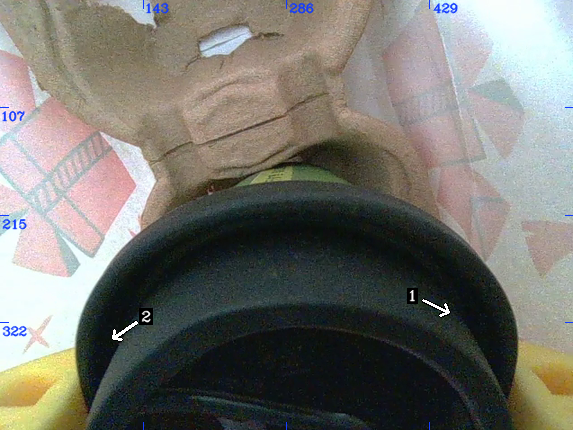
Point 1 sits 2 inches from the camera.
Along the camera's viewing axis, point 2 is 3 inches out.
